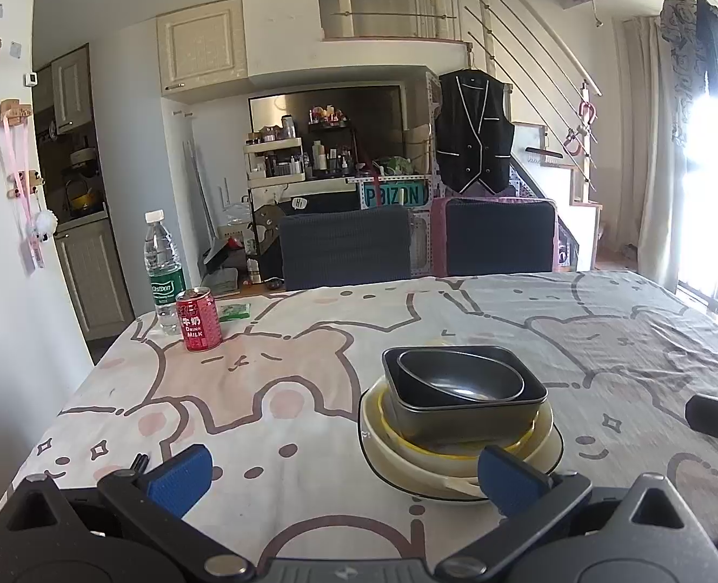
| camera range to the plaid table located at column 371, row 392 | Not in frame |
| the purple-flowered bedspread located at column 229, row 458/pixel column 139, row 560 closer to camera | Purple-flowered bedspread not found |
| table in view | Y |
